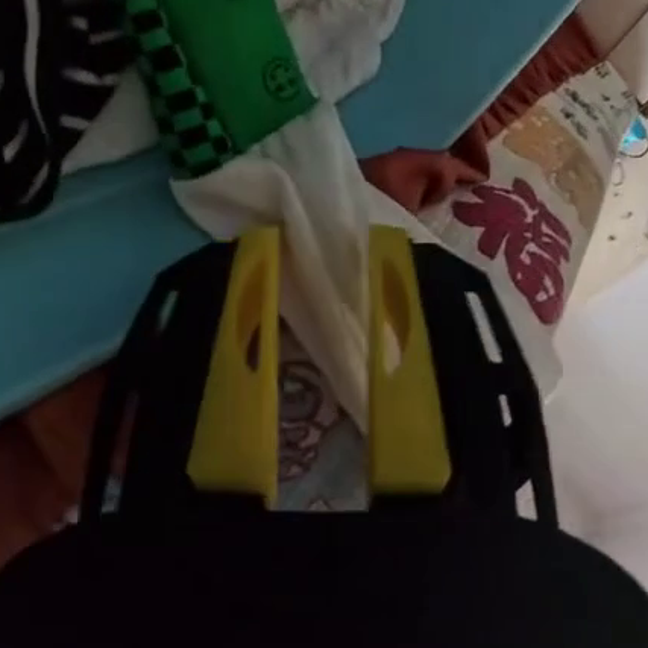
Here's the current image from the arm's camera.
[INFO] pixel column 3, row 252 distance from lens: 160 millimeters
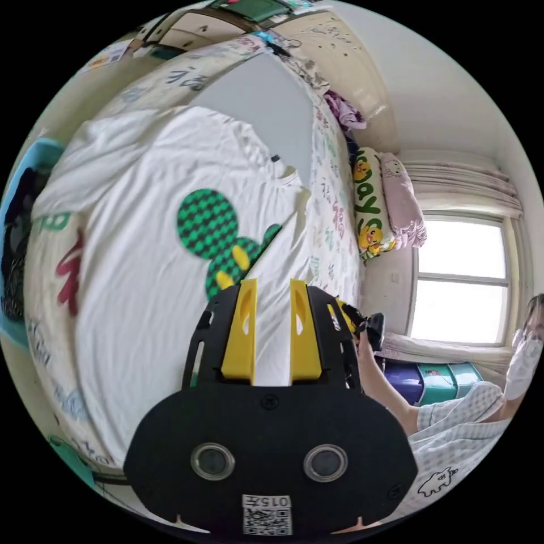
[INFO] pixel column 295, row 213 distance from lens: 435 millimeters
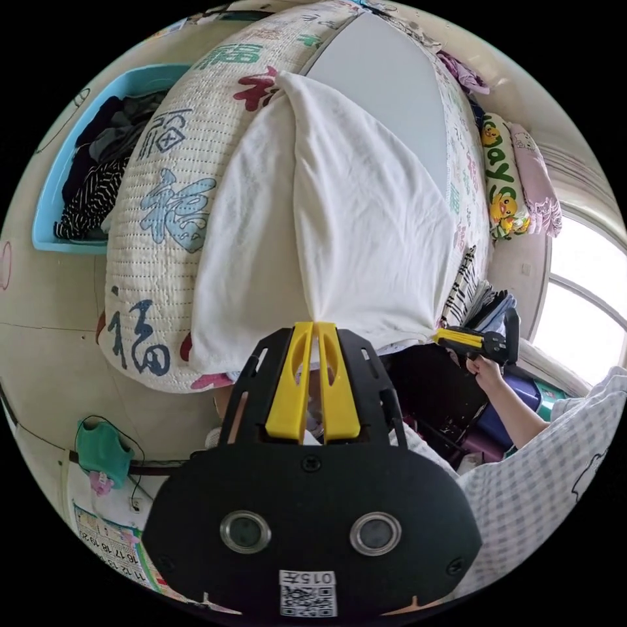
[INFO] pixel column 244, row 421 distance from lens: 62 millimeters
